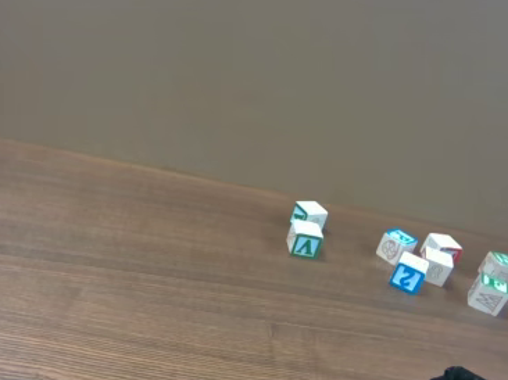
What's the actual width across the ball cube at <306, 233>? 3.7 cm or so.
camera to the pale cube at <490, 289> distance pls It's 47.0 cm away.
